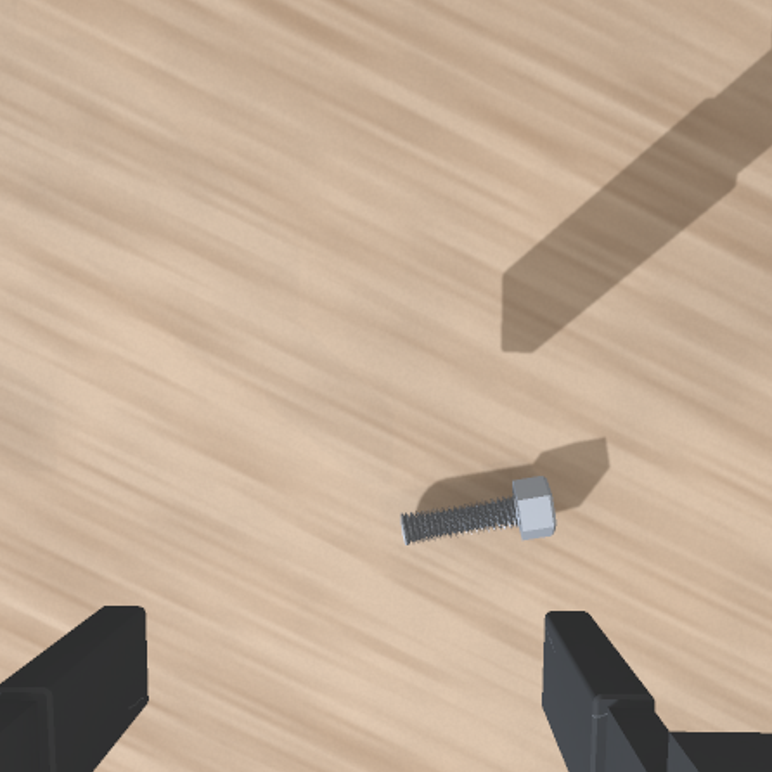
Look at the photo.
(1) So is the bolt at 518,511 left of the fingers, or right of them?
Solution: right
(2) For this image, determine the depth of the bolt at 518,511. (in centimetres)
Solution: 16.8 centimetres
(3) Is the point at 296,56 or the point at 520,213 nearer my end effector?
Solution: the point at 520,213
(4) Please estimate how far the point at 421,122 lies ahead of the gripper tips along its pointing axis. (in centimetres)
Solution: 5.7 centimetres
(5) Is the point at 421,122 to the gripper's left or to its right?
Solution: right
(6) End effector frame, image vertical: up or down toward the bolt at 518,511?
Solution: up
